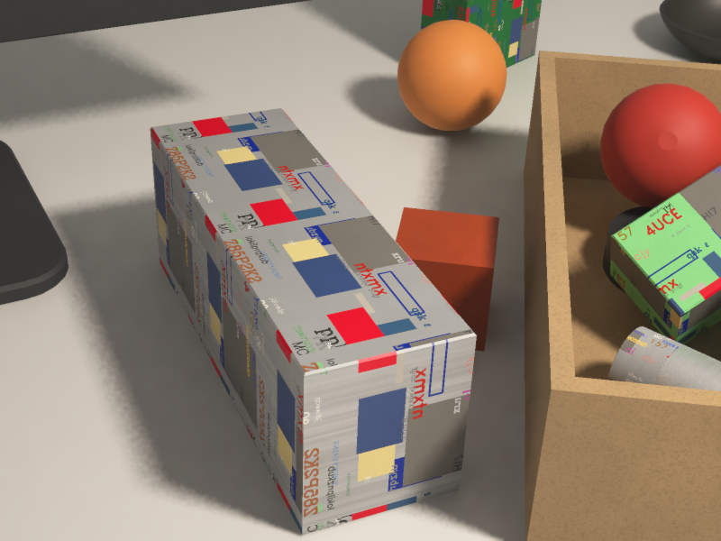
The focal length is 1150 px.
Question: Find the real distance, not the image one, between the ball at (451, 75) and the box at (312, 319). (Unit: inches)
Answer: About 11.8 inches

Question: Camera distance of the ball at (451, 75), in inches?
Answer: About 26.4 inches

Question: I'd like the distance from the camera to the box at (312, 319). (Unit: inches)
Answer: About 16.1 inches

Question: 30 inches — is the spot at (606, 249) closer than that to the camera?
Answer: Yes

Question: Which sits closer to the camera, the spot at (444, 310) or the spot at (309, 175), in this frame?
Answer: The spot at (444, 310)

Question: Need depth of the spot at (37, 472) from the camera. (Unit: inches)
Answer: About 17.6 inches

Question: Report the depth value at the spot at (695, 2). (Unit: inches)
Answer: About 34.3 inches

